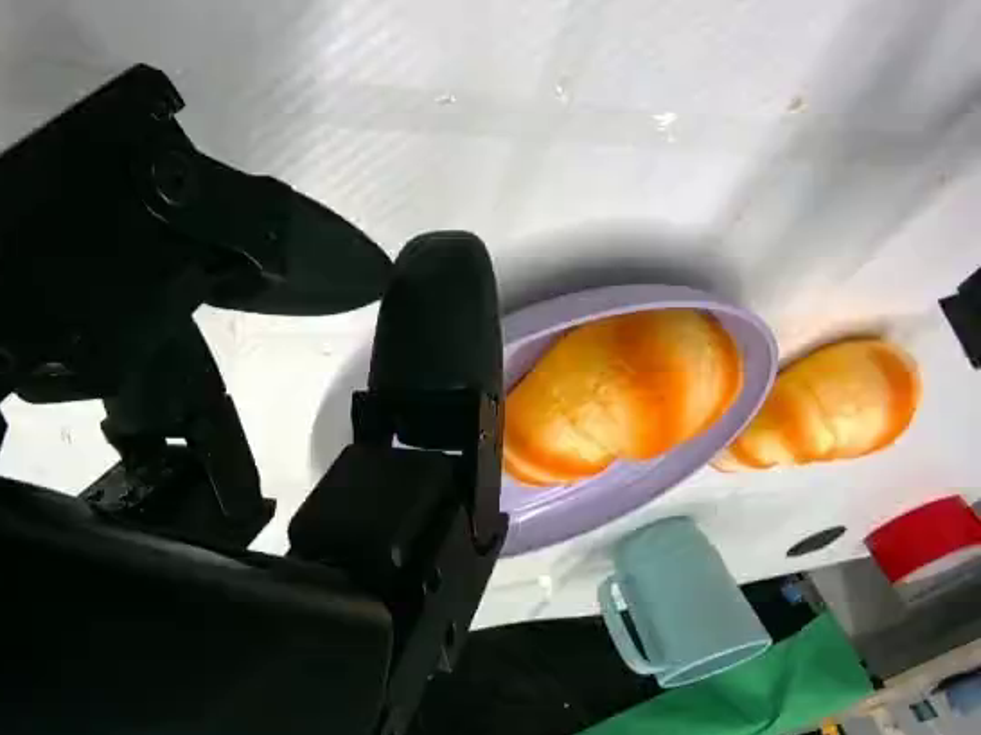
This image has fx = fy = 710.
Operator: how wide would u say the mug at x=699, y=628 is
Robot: It measures about 9.0 cm.
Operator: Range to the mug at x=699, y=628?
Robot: Around 43.9 cm.
